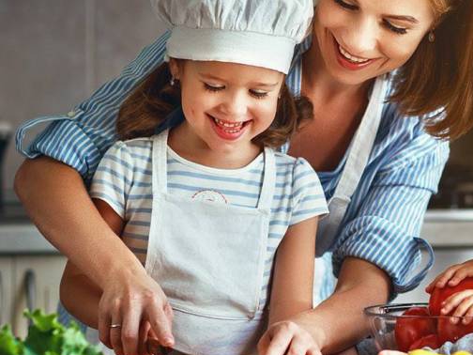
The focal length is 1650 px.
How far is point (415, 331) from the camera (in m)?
1.908
